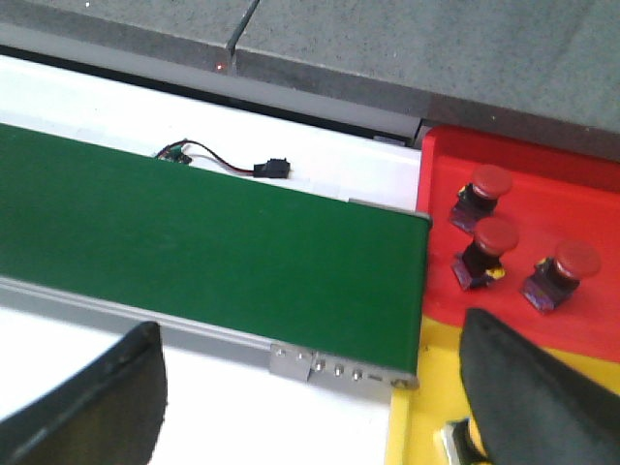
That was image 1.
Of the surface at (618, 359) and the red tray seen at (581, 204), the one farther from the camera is the red tray seen at (581, 204).
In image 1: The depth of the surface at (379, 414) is 40.1 centimeters.
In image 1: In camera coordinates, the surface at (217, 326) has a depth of 36.0 centimeters.
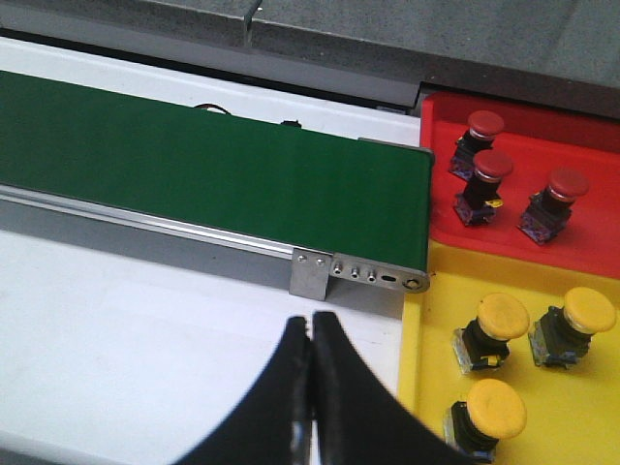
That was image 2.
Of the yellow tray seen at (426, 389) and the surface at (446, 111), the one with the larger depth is the surface at (446, 111).
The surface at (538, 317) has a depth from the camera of 44.2 centimeters.
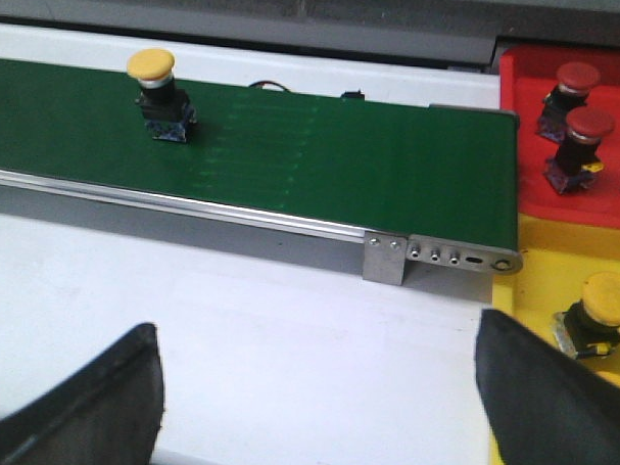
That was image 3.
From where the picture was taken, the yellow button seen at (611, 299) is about 32.4 centimeters away.
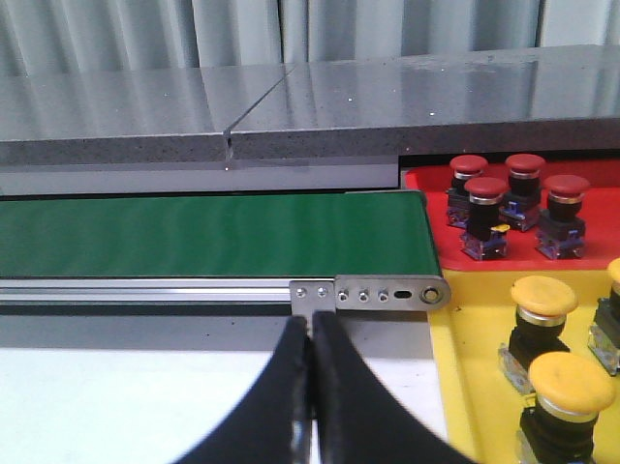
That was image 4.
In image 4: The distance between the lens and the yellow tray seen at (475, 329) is 38.3 centimeters.
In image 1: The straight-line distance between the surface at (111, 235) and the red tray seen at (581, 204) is 49.7 centimeters.
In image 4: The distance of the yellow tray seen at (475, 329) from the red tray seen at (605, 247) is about 18.7 centimeters.
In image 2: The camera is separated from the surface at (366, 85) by 62.0 centimeters.
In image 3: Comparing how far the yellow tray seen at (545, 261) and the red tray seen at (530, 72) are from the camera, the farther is the red tray.
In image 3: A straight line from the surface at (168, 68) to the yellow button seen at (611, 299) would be 35.7 centimeters long.
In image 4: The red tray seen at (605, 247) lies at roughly 46.7 centimeters from the camera.
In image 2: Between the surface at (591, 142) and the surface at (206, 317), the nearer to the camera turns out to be the surface at (206, 317).
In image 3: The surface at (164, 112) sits 41.6 centimeters from the camera.
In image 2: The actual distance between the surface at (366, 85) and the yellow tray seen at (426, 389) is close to 38.8 centimeters.
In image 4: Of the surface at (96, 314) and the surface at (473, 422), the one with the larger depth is the surface at (96, 314).
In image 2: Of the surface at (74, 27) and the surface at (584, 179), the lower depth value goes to the surface at (584, 179).
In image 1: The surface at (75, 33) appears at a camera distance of 54.7 centimeters.
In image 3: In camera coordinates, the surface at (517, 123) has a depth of 43.9 centimeters.
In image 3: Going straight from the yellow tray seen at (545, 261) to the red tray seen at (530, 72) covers 25.5 centimeters.
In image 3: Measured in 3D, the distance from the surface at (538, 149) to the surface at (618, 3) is 16.6 centimeters.
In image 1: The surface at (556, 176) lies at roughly 55.7 centimeters from the camera.
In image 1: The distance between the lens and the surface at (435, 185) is 54.5 centimeters.
